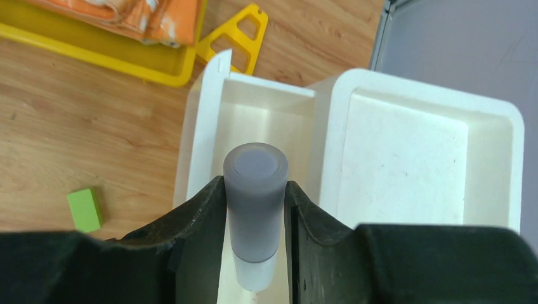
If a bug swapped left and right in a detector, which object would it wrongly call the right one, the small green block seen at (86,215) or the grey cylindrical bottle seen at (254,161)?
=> The small green block
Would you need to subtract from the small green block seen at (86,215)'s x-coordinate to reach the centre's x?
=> No
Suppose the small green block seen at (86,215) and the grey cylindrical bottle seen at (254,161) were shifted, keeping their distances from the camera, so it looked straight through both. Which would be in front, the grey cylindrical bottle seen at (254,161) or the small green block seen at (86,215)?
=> The grey cylindrical bottle
